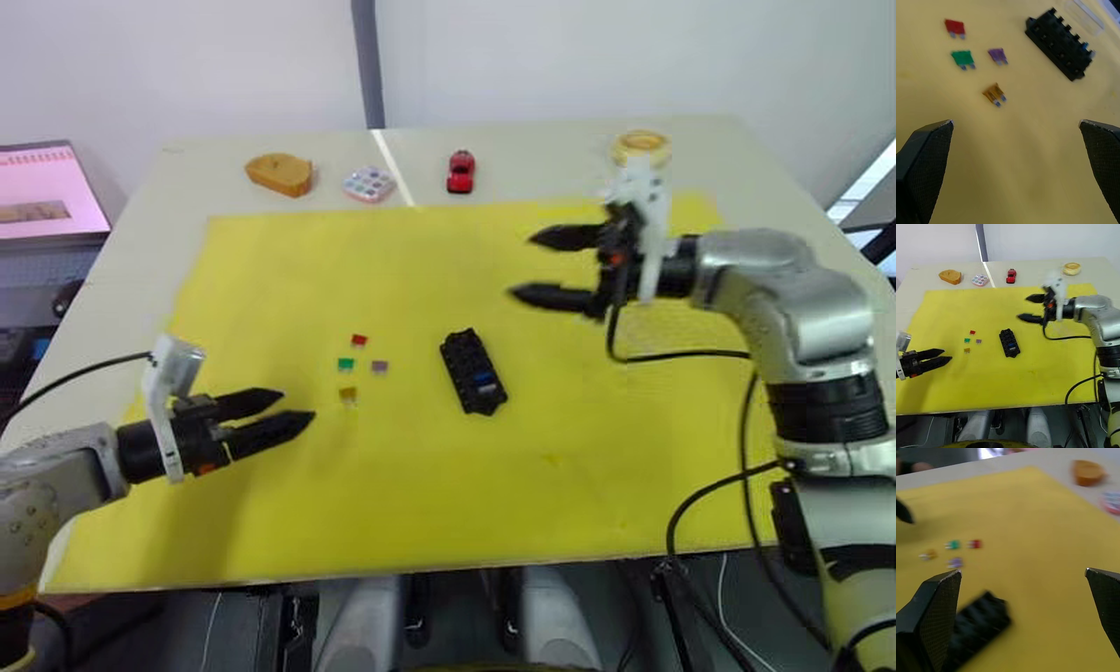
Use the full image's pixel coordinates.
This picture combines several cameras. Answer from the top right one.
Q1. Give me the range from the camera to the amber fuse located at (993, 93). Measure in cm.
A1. 16.5 centimetres

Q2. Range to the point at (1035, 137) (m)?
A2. 0.171 metres

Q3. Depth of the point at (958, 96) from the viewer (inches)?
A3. 5.8 inches

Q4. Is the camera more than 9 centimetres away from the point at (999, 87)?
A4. Yes

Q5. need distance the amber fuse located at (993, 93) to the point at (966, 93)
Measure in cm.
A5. 2.5 centimetres

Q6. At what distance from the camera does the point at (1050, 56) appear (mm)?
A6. 248 millimetres

